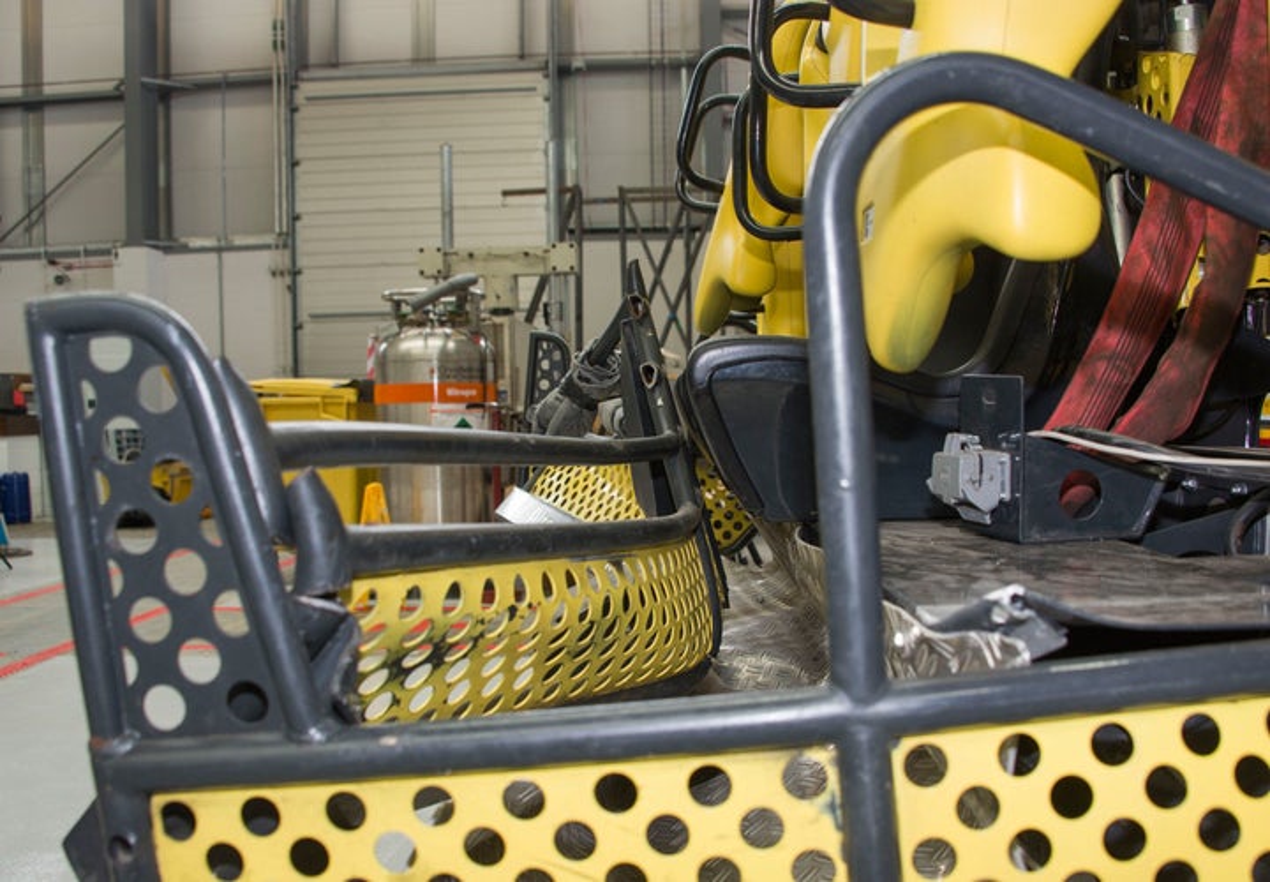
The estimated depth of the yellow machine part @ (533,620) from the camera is 5 ft.
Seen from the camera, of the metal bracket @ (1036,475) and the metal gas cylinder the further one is the metal gas cylinder.
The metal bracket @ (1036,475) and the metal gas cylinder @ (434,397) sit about 12 ft from each other.
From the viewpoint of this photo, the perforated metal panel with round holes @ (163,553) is 4 ft away.
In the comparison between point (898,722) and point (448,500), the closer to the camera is point (898,722).
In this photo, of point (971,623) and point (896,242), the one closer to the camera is point (971,623).
